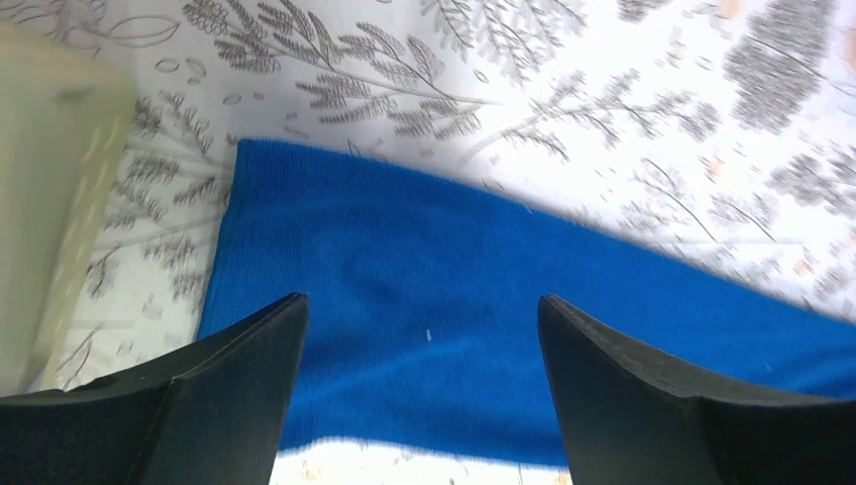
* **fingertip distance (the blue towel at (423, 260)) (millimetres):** 47
